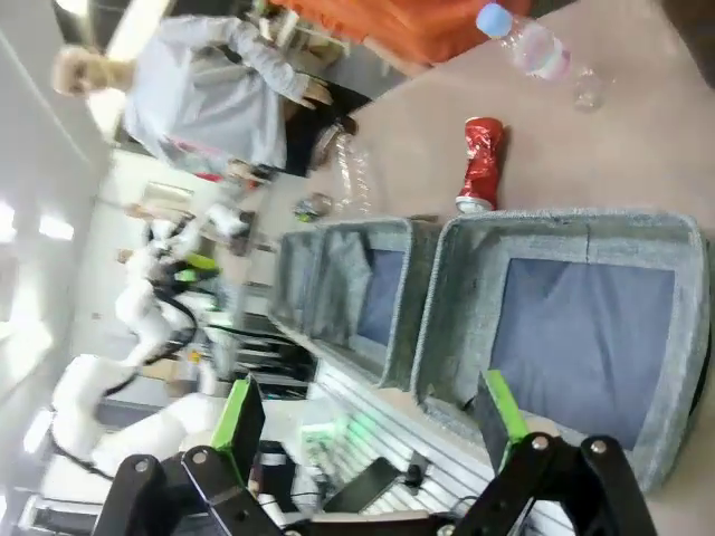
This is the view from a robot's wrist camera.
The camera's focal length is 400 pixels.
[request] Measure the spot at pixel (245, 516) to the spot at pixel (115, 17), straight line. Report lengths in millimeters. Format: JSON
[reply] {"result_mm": 5020}
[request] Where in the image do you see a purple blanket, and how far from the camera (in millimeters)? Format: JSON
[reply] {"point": null, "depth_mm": null}
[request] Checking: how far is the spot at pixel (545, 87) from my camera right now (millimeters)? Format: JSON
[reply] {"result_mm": 440}
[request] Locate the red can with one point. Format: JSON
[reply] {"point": [480, 164]}
